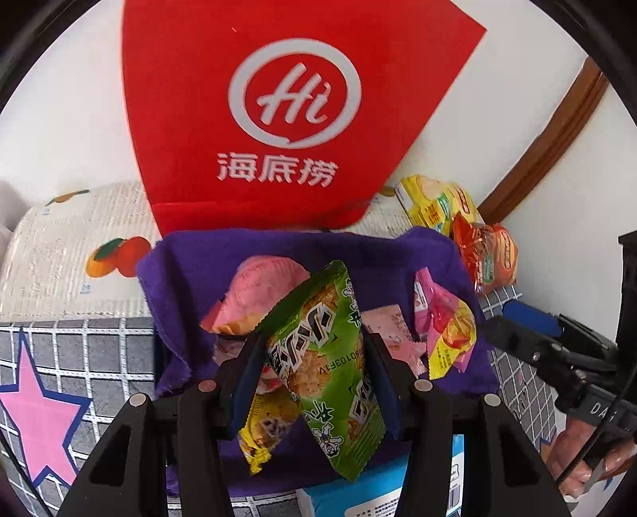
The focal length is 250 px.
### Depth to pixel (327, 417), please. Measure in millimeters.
Roughly 89 millimeters.

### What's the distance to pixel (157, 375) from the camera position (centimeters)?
Depth: 13.3 centimeters.

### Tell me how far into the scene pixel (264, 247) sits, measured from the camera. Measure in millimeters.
211 millimeters, roughly.

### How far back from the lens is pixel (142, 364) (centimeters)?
The depth is 15.5 centimeters.

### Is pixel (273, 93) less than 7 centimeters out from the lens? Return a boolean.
False

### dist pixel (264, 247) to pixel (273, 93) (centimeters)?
12.9 centimeters

